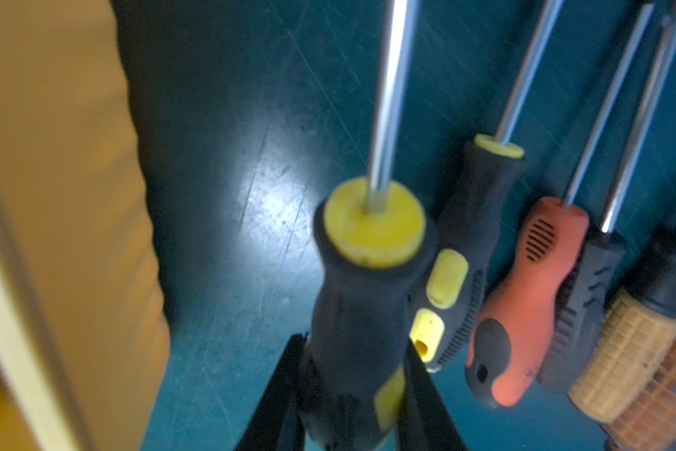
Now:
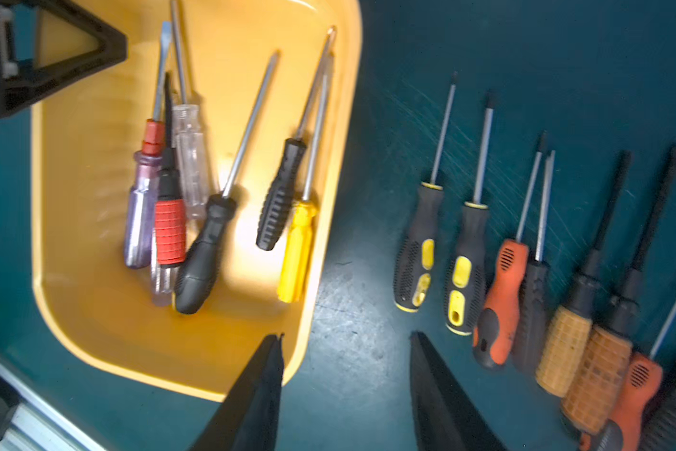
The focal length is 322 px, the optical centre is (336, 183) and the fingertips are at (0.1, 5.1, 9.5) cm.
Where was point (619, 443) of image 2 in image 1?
out of view
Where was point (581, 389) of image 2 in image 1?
[643, 407]
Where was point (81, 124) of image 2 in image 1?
out of view
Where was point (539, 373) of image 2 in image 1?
[578, 390]
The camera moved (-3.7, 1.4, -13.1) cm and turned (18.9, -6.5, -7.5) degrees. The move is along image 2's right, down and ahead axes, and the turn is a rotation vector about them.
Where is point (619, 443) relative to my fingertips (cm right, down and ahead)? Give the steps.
Match in image 1: out of view, so can't triangulate
Estimated depth ≈ 20.9 cm
Right of the camera ≈ 18.5 cm
Down from the camera ≈ 15.8 cm
Offset = (right, down, depth) - fingertips = (18.5, 15.8, 20.9) - (0.1, 5.1, 9.5) = (18.4, 10.7, 11.4) cm
Between the fingers? no
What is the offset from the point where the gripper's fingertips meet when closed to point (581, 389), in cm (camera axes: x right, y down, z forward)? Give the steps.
Match in image 1: (643, 407)
Lens distortion: small
Corrected for the turn = (643, 407) rotated by (-18.9, 6.5, 7.5) degrees = (838, 771)
Disparity in y = 771 - 389 = 382 px
Pixels from centre = 771 - 183 = 588 px
Depth = (focal length · move down - pixels from centre · move ahead) / disparity = (322 · 1.4 - 588 · (-13.1)) / 382 = (450.8 - (-7702.8)) / 382 = 8153.6 / 382 = 21.3 cm
Right of the camera ≈ 16.3 cm
Down from the camera ≈ 12.8 cm
Offset = (right, down, depth) - fingertips = (16.3, 12.8, 21.3) - (0.1, 5.1, 9.5) = (16.2, 7.7, 11.8) cm
Between the fingers? no
